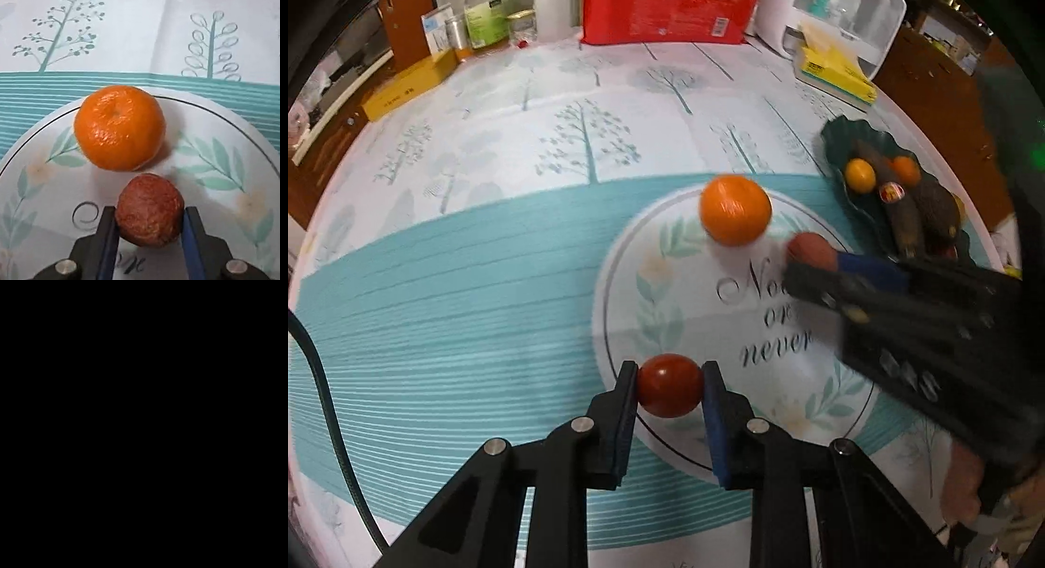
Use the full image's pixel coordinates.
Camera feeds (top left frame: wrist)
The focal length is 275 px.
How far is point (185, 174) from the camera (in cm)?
14.4
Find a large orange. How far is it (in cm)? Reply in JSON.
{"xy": [119, 127], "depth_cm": 12.5}
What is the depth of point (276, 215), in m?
0.127
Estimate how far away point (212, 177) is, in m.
0.141
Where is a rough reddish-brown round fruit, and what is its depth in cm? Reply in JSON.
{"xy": [149, 209], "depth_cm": 10.3}
